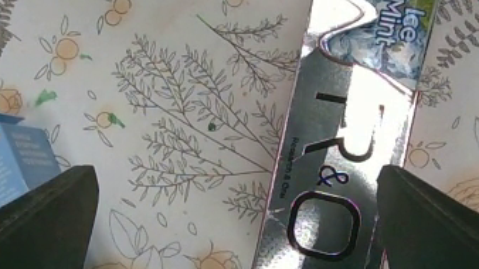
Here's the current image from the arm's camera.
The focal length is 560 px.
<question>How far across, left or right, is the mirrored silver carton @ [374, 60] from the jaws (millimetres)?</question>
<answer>Right 52 mm</answer>
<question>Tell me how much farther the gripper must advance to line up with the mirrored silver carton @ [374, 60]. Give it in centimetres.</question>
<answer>6.7 cm</answer>
